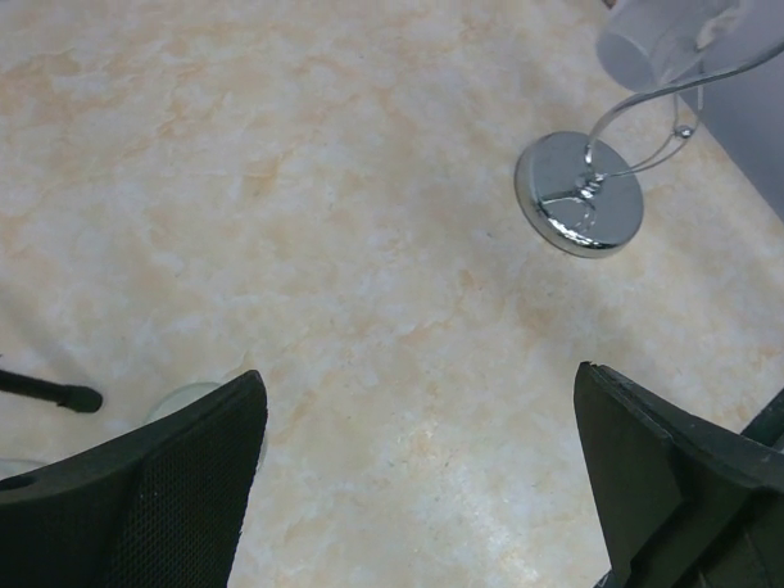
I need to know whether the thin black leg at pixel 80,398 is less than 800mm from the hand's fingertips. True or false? true
